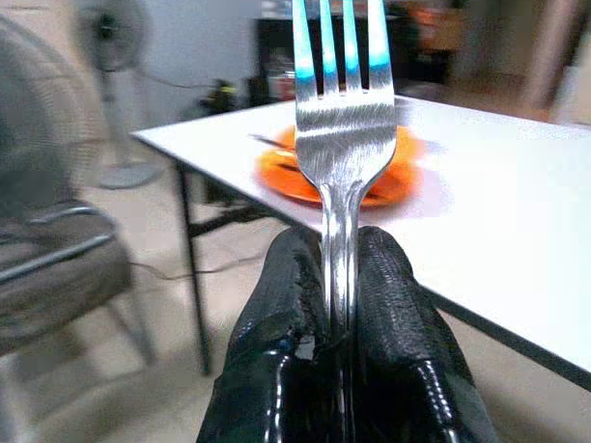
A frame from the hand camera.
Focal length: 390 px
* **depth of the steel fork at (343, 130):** 109 mm
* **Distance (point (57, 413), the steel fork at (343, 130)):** 1143 mm
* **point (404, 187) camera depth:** 515 mm
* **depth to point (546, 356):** 303 mm
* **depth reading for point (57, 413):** 960 mm
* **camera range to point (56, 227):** 909 mm
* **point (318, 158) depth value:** 107 mm
